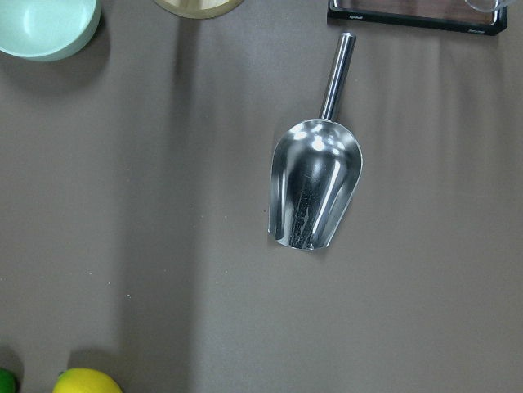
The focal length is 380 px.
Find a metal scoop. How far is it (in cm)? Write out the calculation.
Pixel: (316, 160)
Endpoints: (282, 137), (358, 143)
Size in pixels = √((358 - 282)² + (143 - 137)²) = 76 px
Real size ≈ 8.2 cm
Distance = focal length × real size / size in pixels = 380 × 8.2 / 76 = 41.0 cm
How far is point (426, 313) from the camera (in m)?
0.447
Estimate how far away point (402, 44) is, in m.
0.462
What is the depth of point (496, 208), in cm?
45.6
